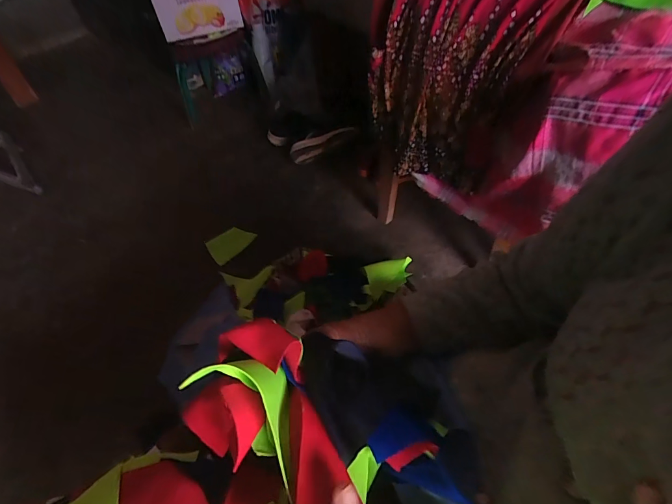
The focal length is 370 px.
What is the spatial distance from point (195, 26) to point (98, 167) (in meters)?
0.663

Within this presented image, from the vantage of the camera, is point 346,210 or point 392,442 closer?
point 392,442

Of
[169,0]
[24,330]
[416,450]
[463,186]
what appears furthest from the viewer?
[169,0]

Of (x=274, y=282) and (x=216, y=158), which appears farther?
(x=216, y=158)

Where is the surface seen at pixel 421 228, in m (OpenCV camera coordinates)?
(0.250, -0.069, 1.070)

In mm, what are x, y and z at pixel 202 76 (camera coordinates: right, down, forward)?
(-649, -852, 1782)

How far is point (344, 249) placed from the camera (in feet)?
3.550

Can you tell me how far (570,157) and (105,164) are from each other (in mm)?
1464

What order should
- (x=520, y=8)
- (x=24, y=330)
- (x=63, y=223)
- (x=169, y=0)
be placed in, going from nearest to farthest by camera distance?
1. (x=520, y=8)
2. (x=24, y=330)
3. (x=63, y=223)
4. (x=169, y=0)

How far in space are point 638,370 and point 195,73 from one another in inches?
75.70

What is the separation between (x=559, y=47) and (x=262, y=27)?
63.45 inches

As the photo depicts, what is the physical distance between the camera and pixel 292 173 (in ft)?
4.899

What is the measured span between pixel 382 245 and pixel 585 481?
34.66 inches

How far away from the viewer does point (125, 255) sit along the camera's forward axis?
1.129m

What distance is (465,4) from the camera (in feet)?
1.965

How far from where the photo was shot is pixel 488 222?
2.452 feet

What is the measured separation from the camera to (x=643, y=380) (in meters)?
0.197

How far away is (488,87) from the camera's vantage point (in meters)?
0.619

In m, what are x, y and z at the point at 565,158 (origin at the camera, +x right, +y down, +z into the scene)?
(0.330, -0.134, 0.528)

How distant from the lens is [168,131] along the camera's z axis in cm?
156.0

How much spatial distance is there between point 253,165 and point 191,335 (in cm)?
82.3

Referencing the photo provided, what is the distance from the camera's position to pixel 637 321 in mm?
211

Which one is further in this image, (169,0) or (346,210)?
(169,0)
